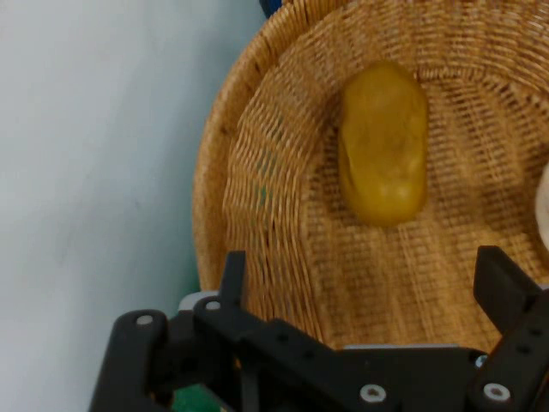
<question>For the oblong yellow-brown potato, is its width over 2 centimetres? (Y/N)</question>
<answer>Y</answer>
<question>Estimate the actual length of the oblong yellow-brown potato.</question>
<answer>roughly 8.8 centimetres</answer>
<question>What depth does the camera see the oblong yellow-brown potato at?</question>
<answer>roughly 25.8 centimetres</answer>
